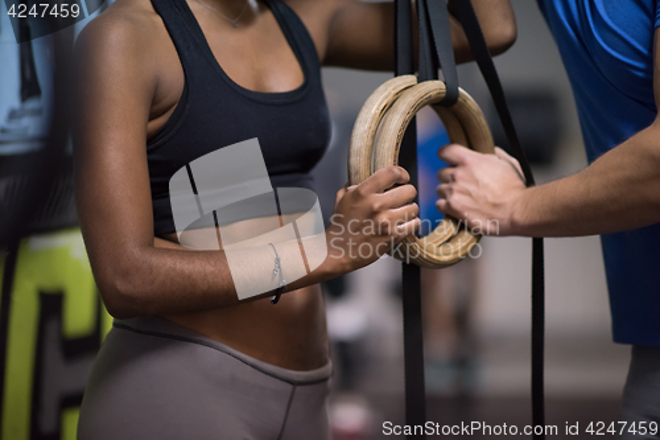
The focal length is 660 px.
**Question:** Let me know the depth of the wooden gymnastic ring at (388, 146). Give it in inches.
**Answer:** Around 30.1 in.

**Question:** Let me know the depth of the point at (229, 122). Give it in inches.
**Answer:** Around 32.3 in.

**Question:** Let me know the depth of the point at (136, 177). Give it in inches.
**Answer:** Around 28.6 in.

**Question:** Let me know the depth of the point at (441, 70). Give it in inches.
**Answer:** Around 33.8 in.

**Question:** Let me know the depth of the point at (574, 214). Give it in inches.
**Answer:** Around 31.9 in.

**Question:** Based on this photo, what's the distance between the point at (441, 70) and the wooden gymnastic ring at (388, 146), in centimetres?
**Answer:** Best guess: 16.3 cm.

